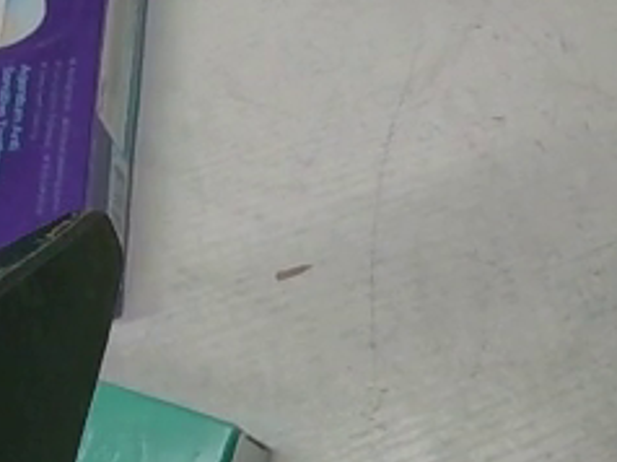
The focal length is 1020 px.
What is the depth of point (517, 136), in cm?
36.1
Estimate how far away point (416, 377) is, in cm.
32.6
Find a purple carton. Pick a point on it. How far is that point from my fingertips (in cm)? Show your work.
Where the fingertips would meet: pixel (369, 246), depth ≈ 14.9 cm
Purple carton: pixel (60, 76), depth ≈ 33.5 cm
Forward = object depth - fingertip depth = 33.5 - 14.9 = 18.6 cm
Right of the fingertips ≈ -10.8 cm
Down from the fingertips ≈ -3.4 cm
Distance = √(forward² + right² + down²) = √(18.6² + (-10.8)² + (-3.4)²) = 21.8 cm
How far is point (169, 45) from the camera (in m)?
0.39
